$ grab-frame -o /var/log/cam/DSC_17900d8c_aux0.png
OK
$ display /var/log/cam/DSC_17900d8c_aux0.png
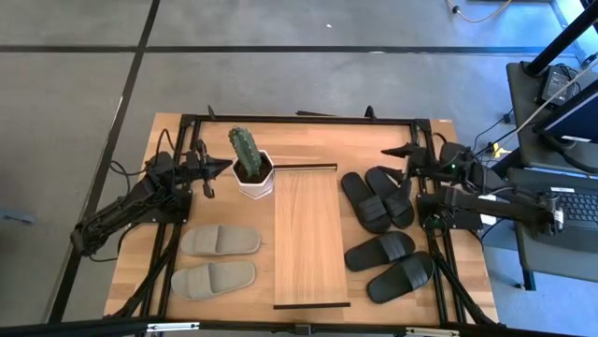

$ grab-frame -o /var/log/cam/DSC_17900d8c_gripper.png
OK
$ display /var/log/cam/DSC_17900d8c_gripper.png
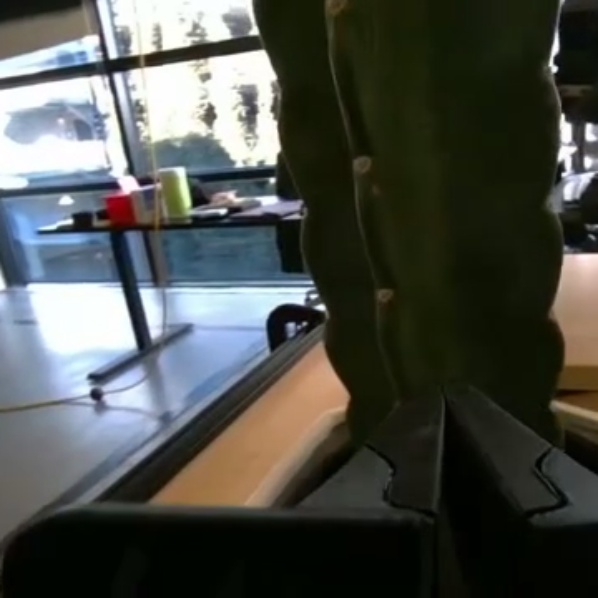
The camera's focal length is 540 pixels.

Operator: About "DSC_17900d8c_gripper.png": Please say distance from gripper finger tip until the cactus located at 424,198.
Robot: 4 cm
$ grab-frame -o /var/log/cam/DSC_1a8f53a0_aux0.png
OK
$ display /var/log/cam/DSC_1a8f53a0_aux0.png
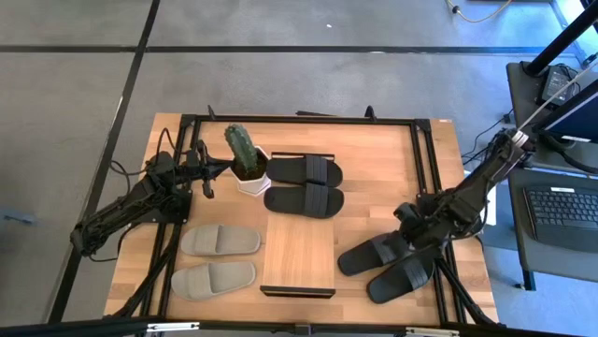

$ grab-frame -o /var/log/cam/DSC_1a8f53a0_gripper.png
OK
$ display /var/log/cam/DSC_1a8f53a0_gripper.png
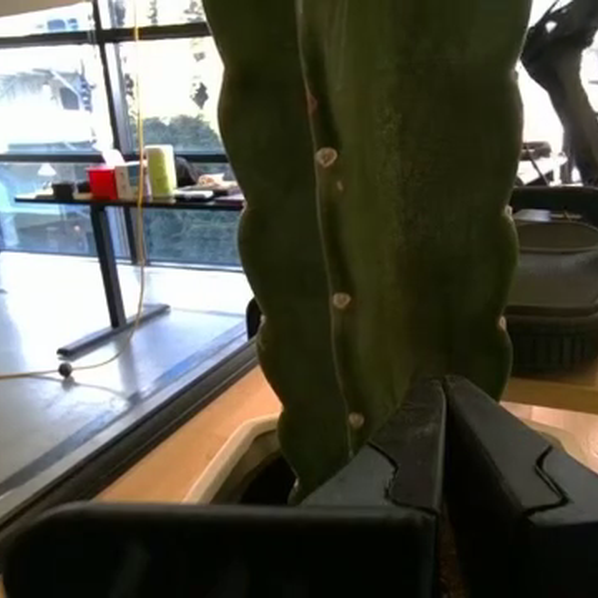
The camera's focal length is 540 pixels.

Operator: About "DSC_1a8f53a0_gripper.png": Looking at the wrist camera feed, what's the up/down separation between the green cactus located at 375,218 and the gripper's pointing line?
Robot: up by 3 cm
